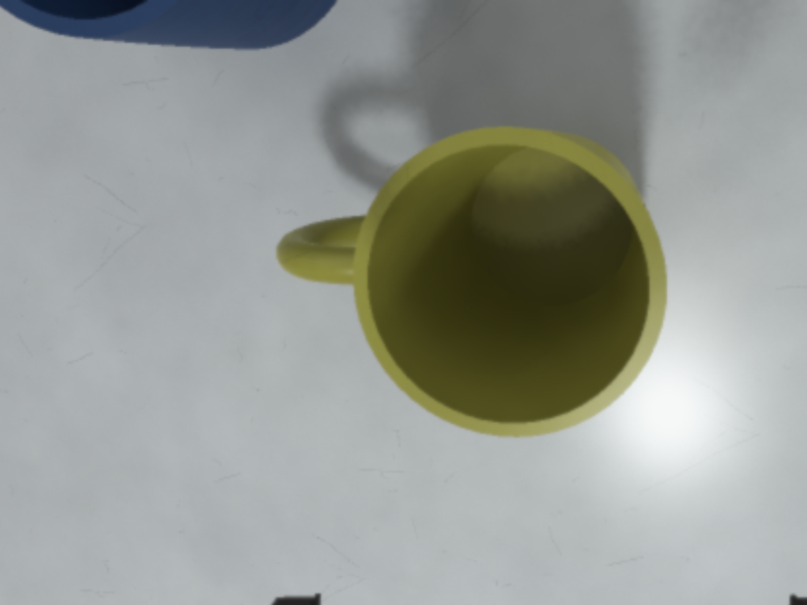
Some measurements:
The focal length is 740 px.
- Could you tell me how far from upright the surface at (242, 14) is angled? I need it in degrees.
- Approximately 1°.
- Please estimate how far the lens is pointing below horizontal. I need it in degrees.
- Approximately 67°.
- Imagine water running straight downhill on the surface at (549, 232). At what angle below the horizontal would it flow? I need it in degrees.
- Approximately 0°.
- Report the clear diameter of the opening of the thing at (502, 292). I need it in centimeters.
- Approximately 6 centimeters.
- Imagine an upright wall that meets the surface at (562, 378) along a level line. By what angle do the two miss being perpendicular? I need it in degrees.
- Approximately 87°.
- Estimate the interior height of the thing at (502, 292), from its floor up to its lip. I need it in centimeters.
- Approximately 9 centimeters.
